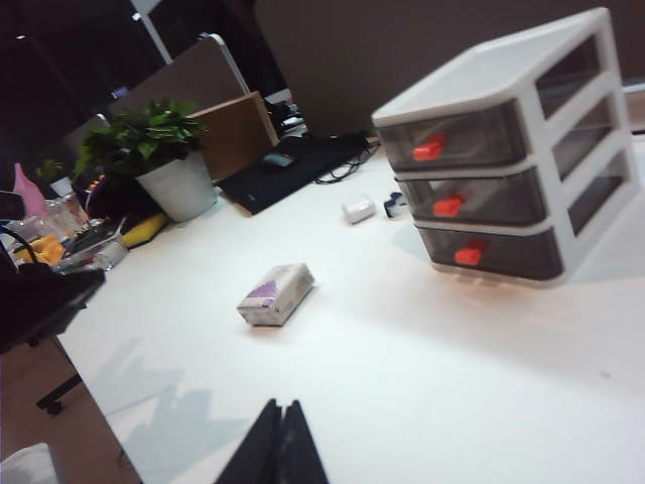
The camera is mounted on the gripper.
Would you say the spot at <517, 371> lies more than 40 centimeters from where the camera is? Answer in JSON.
=> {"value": false}
How far is the spot at <235, 435> from where the picture was taken? Measure in cm. Answer in JSON.
=> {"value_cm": 37.2}
Which one is farther, camera-wise: the spot at <344, 111> or the spot at <150, 407>? Answer in JSON.
=> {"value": "spot at <344, 111>"}
Checking: how far is the spot at <170, 133> from my camera right now? Measure in cm. Answer in JSON.
=> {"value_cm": 95.3}
farther from camera: the spot at <570, 352> or the spot at <107, 231>? Answer in JSON.
=> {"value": "spot at <107, 231>"}
The spot at <235, 435> from the spot at <517, 371>, distance? Measure in cm. Answer in JSON.
=> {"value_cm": 22.3}
How far apart, point to point, are the spot at <344, 111> and the spot at <170, 133>? Measure in cm. Answer in JSON.
=> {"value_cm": 37.3}
